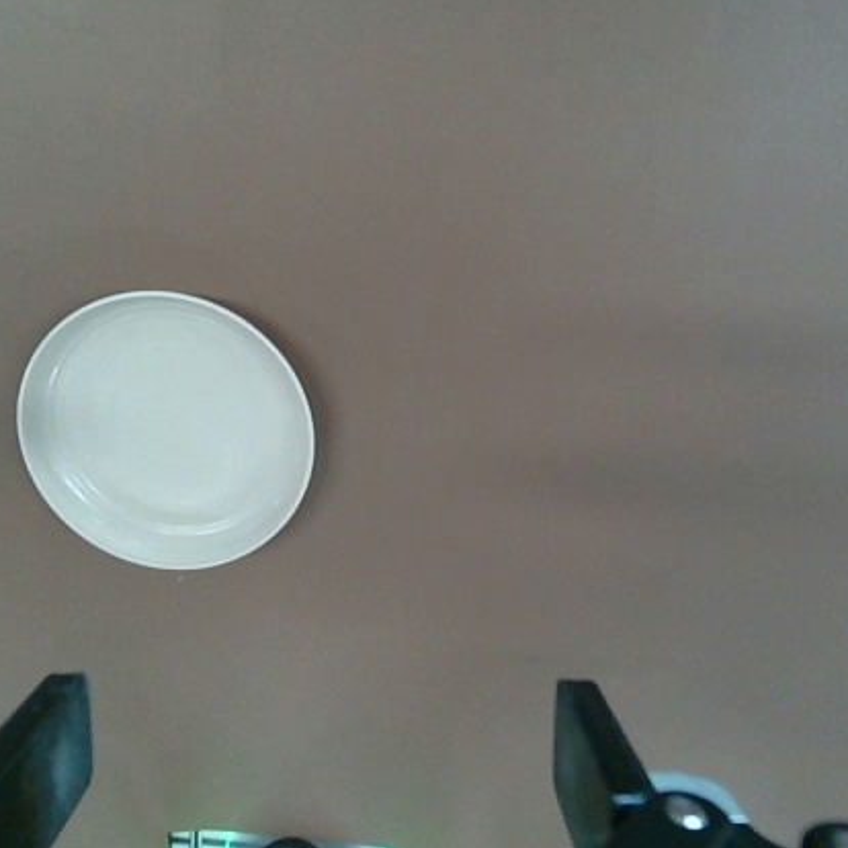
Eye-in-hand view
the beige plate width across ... 7.8 inches
